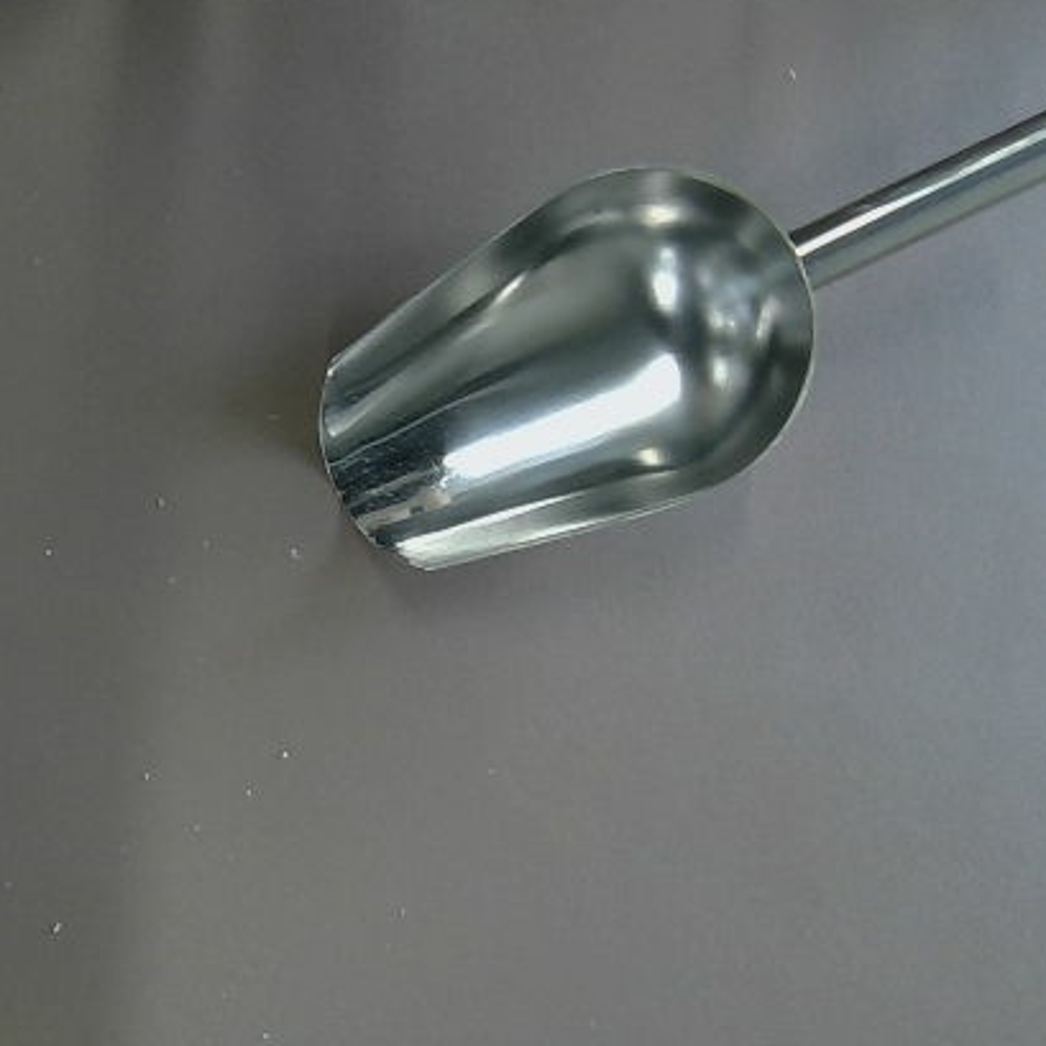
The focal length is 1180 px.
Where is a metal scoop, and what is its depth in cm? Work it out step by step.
Location: (604, 364)
Endpoints: (628, 170), (792, 416)
Apparent size = sqrt((792 - 628)^2 + (416 - 170)^2) = 296 px
Actual size: about 8.6 cm
Depth = focal length * actual size / apparent size = 1180 * 8.6 / 296 = 34.3 cm
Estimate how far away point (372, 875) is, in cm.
37.0
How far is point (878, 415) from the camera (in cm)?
38.6
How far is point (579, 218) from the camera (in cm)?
34.4
